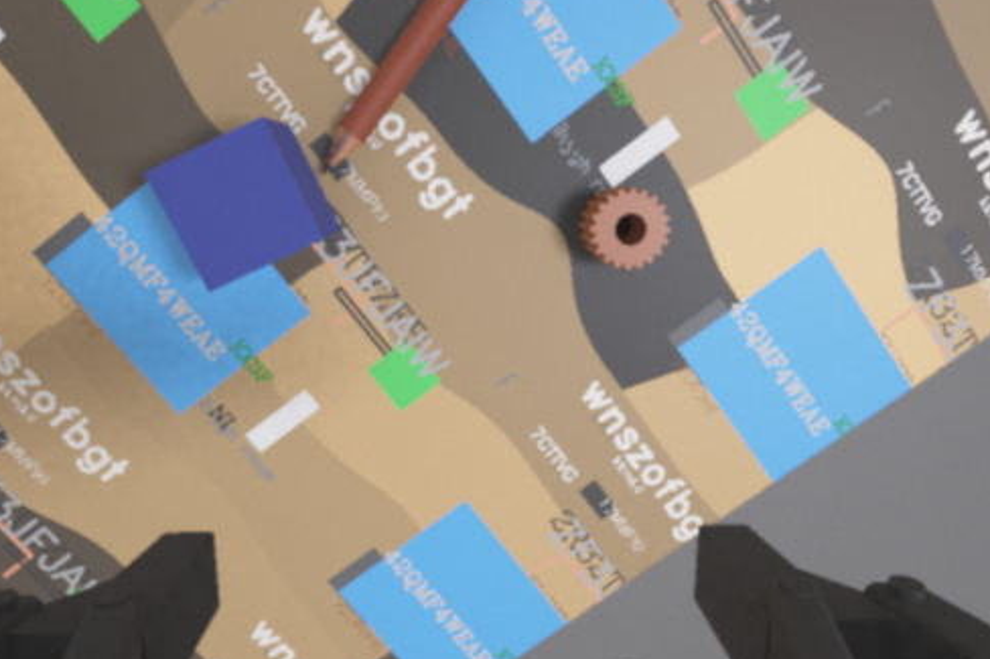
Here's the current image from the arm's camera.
How far ahead along the tool axis is the gear at column 640, row 232 from the TCP?
=> Approx. 17.2 centimeters
How far ahead along the tool axis is the marker at column 402, row 61 from the TCP?
=> Approx. 17.2 centimeters
How far ahead along the tool axis is the block at column 244, row 201 from the TCP?
=> Approx. 14.0 centimeters
How far ahead along the tool axis is the spot at pixel column 788, row 7 from the TCP?
=> Approx. 18.6 centimeters
How far ahead along the tool axis is the spot at pixel column 504, row 268 from the TCP?
=> Approx. 18.6 centimeters
Operator question: how far should I jog the arm left/right and up/down to center on the gear at column 640, row 232?
=> Right 7.2 centimeters / up 4.8 centimeters
